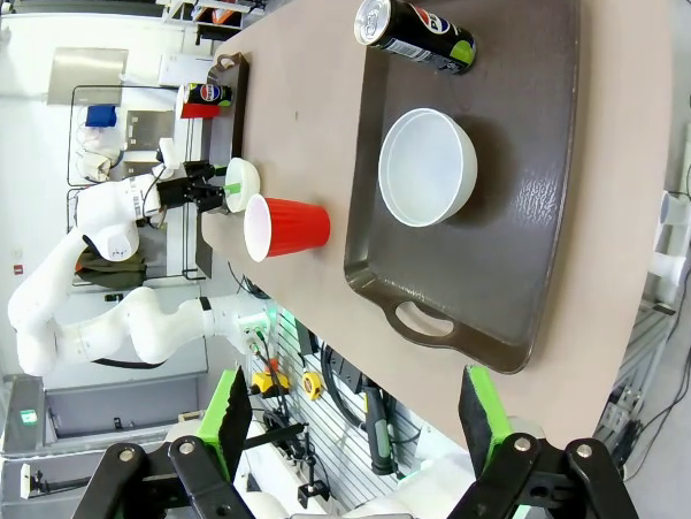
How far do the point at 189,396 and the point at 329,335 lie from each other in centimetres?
453.3

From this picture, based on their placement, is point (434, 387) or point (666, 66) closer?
point (666, 66)

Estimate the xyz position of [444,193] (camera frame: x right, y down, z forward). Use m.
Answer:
(0.102, -0.068, 0.419)

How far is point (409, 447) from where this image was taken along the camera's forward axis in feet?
2.36

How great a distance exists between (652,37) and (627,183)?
123 mm

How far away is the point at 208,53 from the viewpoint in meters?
3.86

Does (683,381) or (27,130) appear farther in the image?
(27,130)

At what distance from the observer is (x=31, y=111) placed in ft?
10.24

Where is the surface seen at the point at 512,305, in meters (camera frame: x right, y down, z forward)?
(0.156, 0.043, 0.369)

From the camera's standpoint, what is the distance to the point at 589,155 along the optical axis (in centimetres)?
29.3

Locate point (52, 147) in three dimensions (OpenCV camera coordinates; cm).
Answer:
(-292.4, -111.6, 334.1)

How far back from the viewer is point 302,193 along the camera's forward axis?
69.3cm

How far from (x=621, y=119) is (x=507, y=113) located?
114 mm

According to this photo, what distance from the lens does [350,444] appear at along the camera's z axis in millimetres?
891

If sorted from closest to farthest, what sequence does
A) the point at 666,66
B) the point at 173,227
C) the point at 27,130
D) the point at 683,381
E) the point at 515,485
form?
the point at 515,485
the point at 666,66
the point at 683,381
the point at 27,130
the point at 173,227

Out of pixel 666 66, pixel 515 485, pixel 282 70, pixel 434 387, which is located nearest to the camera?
pixel 515 485

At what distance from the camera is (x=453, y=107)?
0.41 metres

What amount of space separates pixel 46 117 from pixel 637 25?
4.55 meters

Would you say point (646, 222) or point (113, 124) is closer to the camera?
point (646, 222)

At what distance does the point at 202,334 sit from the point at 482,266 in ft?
3.00

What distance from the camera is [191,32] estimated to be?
12.151 feet

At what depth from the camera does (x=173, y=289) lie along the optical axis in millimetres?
4540

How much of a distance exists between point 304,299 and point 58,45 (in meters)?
4.26
